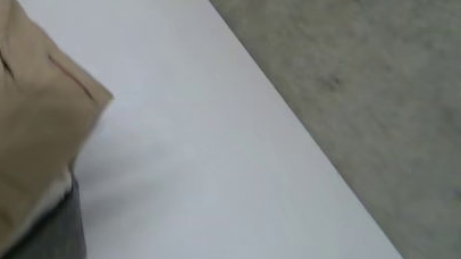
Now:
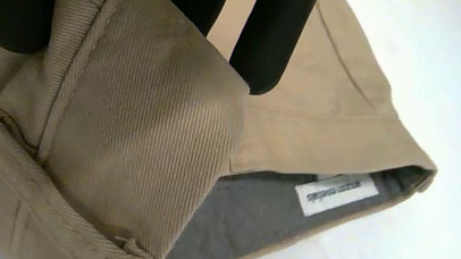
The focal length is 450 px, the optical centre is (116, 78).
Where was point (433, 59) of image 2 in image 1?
[204, 147]
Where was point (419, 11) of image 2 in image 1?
[193, 101]
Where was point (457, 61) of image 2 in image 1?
[228, 145]
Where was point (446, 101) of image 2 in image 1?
[216, 188]
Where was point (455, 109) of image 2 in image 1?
[225, 194]
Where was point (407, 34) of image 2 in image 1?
[178, 126]
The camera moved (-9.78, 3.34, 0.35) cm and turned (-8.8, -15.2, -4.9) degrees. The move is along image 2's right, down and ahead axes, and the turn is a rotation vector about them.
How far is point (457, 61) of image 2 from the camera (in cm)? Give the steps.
Match in image 1: (228, 145)
Lens distortion: too large to triangulate
Depth by eye ≈ 44.4 cm
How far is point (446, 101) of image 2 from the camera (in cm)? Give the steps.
Match in image 1: (216, 188)
Lens distortion: too large to triangulate
Depth by eye ≈ 40.1 cm
